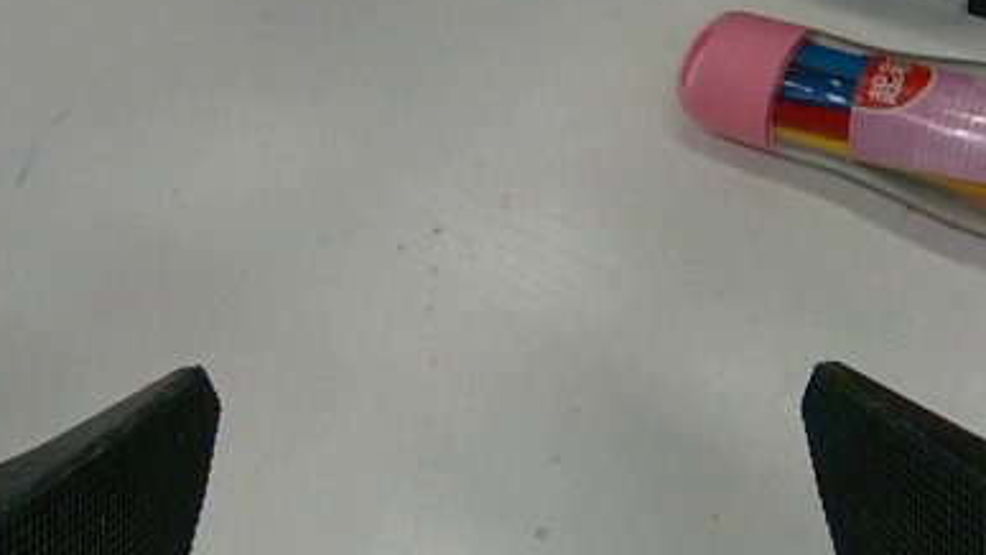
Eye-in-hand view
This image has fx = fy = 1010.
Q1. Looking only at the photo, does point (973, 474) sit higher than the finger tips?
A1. No.

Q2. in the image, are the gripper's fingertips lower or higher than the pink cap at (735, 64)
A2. The gripper's fingertips are lower in the image.

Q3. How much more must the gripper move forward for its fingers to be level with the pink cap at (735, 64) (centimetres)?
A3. About 17.3 centimetres, forward only.

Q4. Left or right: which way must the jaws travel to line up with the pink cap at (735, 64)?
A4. Right, that's it.

